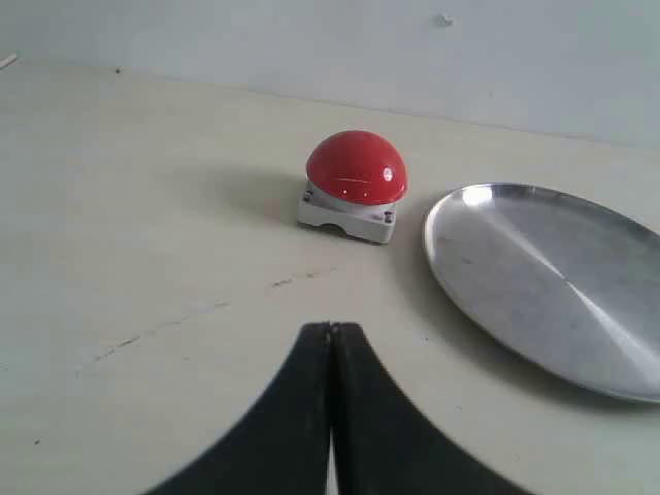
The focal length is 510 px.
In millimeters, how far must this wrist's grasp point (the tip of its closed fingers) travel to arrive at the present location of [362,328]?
247

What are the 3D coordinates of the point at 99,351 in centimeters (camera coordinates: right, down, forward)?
(-14.0, 7.8, 31.4)

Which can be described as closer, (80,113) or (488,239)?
(488,239)

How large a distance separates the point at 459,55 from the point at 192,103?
334 millimetres

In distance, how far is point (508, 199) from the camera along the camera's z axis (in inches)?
20.62

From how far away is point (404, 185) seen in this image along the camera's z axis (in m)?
0.448

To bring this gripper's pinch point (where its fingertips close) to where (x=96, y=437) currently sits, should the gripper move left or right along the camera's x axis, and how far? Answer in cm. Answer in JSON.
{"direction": "left", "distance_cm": 12.4}

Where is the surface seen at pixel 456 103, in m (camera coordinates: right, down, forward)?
(0.170, -0.161, 0.676)

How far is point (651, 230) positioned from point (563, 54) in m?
0.241

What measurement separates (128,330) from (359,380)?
0.917ft

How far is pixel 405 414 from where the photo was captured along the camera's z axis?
0.259 feet

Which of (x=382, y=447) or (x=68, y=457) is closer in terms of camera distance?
(x=382, y=447)

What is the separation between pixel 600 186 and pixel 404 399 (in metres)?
0.605

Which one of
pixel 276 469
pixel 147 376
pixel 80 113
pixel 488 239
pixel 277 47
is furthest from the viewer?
pixel 277 47

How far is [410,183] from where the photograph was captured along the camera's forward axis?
54.1cm

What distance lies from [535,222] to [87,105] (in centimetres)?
49.6

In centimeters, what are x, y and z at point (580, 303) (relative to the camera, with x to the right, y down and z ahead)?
(20.7, 6.5, 42.1)

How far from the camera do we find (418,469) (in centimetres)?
6.3

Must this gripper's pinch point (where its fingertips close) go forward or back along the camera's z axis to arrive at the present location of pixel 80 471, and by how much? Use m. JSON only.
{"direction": "forward", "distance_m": 0.136}

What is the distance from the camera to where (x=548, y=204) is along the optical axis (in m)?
0.528

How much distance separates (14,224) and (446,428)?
0.347 meters

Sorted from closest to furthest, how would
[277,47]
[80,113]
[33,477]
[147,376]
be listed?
[33,477]
[147,376]
[80,113]
[277,47]

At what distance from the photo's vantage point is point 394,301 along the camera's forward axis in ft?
1.277

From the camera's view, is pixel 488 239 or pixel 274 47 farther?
pixel 274 47

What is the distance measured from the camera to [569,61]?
25.08 inches

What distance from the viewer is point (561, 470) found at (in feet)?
0.971

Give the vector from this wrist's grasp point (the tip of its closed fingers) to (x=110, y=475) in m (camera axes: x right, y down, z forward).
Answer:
(-0.110, 0.094, 0.137)
